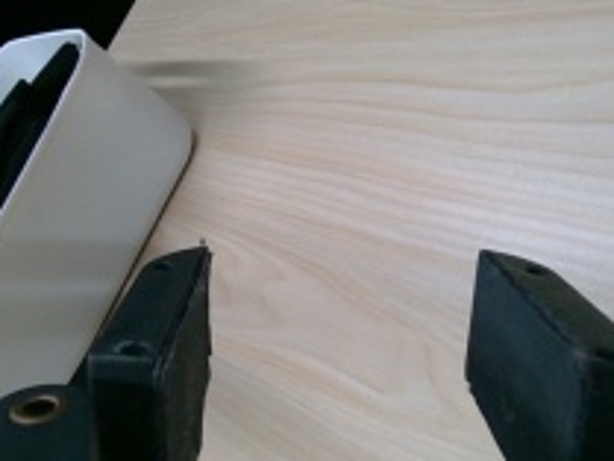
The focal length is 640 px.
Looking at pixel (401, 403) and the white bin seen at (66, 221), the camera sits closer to pixel (401, 403).
